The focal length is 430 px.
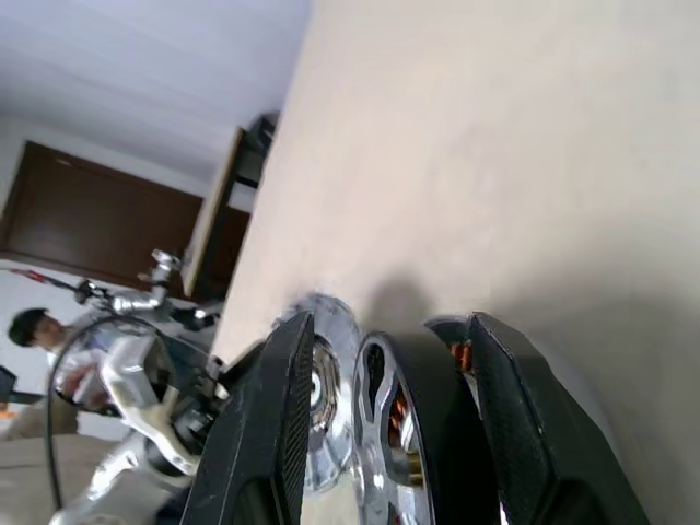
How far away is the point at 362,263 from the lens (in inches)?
11.75

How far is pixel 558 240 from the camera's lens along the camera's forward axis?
5.94 inches

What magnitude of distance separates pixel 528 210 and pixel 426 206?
3.13 inches

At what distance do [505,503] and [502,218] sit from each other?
0.13 m

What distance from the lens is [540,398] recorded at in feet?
0.22

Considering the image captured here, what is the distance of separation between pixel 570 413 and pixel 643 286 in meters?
0.07

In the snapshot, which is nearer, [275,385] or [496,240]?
[275,385]

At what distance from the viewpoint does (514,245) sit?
16.9cm

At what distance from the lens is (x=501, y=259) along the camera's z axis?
0.17 metres

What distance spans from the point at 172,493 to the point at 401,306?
0.740 feet

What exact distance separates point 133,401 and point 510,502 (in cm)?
26.2

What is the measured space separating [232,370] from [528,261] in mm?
231

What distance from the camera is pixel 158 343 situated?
296 millimetres

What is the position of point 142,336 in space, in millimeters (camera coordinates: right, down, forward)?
(-137, 50, 294)

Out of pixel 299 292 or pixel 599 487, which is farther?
pixel 299 292

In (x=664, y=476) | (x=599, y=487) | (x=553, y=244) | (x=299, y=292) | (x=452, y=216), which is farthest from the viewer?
(x=299, y=292)

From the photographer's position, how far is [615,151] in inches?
5.49

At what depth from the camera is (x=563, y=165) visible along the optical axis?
0.514ft

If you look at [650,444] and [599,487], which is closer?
[599,487]

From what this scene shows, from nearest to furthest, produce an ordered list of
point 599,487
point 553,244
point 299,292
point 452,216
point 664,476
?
point 599,487, point 664,476, point 553,244, point 452,216, point 299,292

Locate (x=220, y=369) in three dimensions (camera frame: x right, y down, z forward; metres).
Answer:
(-0.092, 0.078, 0.321)

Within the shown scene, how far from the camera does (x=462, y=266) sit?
198mm

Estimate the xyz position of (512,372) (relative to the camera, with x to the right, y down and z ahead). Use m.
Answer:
(0.028, 0.018, 0.072)
